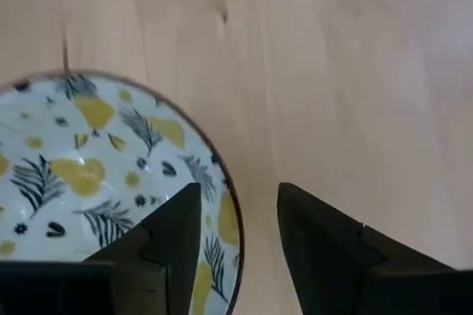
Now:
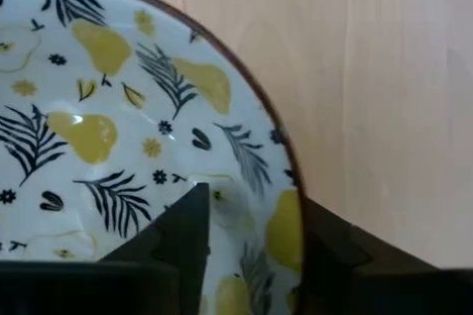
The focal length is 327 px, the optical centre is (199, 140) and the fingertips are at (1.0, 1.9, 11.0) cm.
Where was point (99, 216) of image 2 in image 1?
[94, 238]
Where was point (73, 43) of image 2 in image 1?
[73, 110]
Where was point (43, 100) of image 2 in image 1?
[48, 151]
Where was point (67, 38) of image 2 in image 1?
[69, 108]
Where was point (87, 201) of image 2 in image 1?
[84, 227]
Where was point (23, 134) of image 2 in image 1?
[33, 179]
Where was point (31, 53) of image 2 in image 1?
[42, 118]
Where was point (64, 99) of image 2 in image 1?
[63, 149]
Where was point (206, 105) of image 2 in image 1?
[170, 144]
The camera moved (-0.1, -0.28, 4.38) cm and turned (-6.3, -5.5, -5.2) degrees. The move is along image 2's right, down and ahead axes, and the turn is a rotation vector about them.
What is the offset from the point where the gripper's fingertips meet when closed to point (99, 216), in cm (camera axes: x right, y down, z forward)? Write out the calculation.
Same point in image 1: (94, 238)
Lens distortion: small
Without the rotation = (94, 238) rotated by (6.3, 5.5, 5.2) degrees = (123, 190)
Parallax in y = 190 - 216 = -26 px
Pixels from centre = 190 - 140 = 50 px
Depth = (focal length * move down - pixels from centre * move ahead) / parallax = (327 * (-0.28) - 50 * 4.38) / (-26) = (-91.56 - 219) / (-26) = -310.56 / (-26) = 11.9 cm
Right of the camera = (x - centre x) * depth / focal length = (99 - 199) * 11.9 / 327 = -3.6 cm
Down from the camera = (y - centre y) * depth / focal length = (216 - 140) * 11.9 / 327 = 2.8 cm
Offset = (right, down, depth) - fingertips = (-3.6, 2.8, 11.9) - (1.0, 1.9, 11.0) = (-4.6, 0.9, 0.9) cm
Between the fingers? maybe
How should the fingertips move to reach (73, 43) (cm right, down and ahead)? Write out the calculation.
Same point in image 1: (73, 110)
Lens distortion: small
Without the rotation = (73, 110) rotated by (6.3, 5.5, 5.2) degrees = (111, 65)
Parallax in x = 111 - 73 = 38 px
Pixels from centre = 111 - 199 = -88 px
Depth = (focal length * move right - pixels from centre * move ahead) / parallax = (327 * (-0.1) - (-88) * 4.38) / 38 = (-32.7 - (-385.44)) / 38 = 352.74 / 38 = 9.3 cm
Right of the camera = (x - centre x) * depth / focal length = (73 - 199) * 9.3 / 327 = -3.6 cm
Down from the camera = (y - centre y) * depth / focal length = (43 - 140) * 9.3 / 327 = -2.8 cm
Offset = (right, down, depth) - fingertips = (-3.6, -2.8, 9.3) - (1.0, 1.9, 11.0) = (-4.6, -4.7, -1.7) cm
Between the fingers? no
